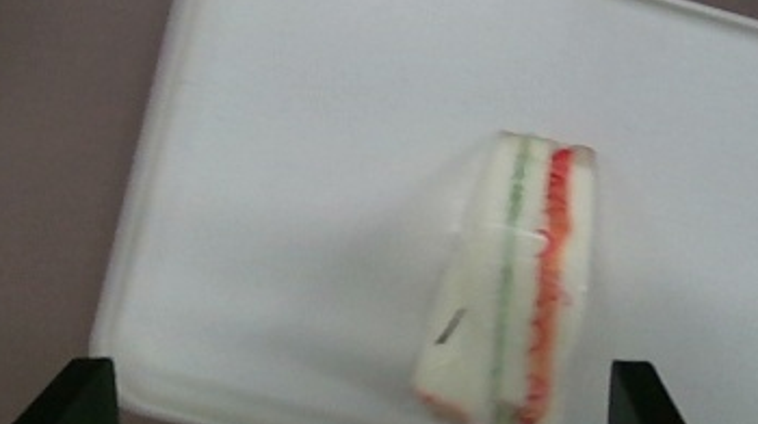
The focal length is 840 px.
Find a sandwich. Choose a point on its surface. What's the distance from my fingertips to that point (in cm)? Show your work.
Where the fingertips would meet: at (370, 373), depth ≈ 16.3 cm
Sandwich: at (518, 288), depth ≈ 37.6 cm
Ahead = object depth - fingertip depth = 37.6 - 16.3 = 21.3 cm
Right of the fingertips ≈ 5.1 cm
Down from the fingertips ≈ 3.0 cm
Distance = √(ahead² + right² + down²) = √(21.3² + 5.1² + 3.0²) = 22.1 cm
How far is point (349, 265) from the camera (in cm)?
41.9
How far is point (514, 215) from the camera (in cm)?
39.2
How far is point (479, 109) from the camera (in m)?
0.414
